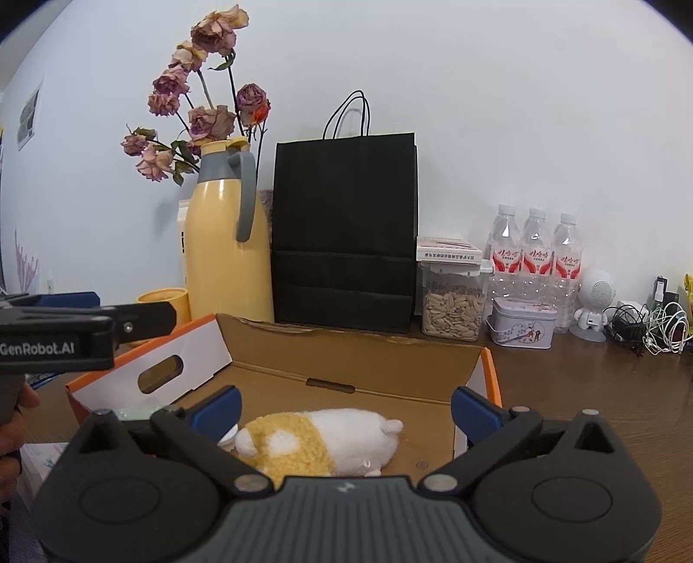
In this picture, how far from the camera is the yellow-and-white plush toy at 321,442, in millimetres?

I'd estimate 197 mm.

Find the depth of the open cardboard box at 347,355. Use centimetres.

Somewhere near 35.1 cm.

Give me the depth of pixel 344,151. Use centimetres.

48.8 cm from the camera.

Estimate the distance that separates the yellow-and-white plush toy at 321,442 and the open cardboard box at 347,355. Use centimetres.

Best guess: 15.9 cm.

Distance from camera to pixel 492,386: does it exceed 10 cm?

Yes.

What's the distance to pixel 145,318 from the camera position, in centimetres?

13.9 cm or so.

